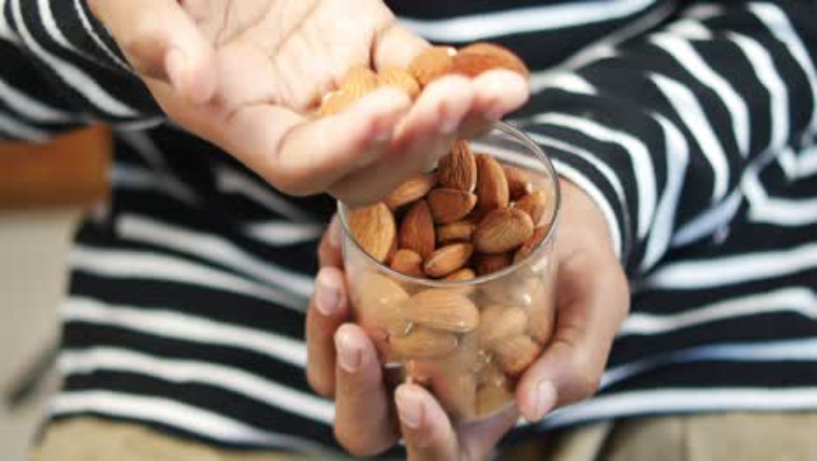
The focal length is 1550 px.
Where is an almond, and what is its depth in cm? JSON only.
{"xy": [442, 311], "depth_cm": 48.0}
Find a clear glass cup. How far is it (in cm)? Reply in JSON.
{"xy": [493, 297], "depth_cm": 48.8}
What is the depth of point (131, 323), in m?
0.64
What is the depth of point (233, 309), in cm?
62.9
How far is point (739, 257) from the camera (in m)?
0.63
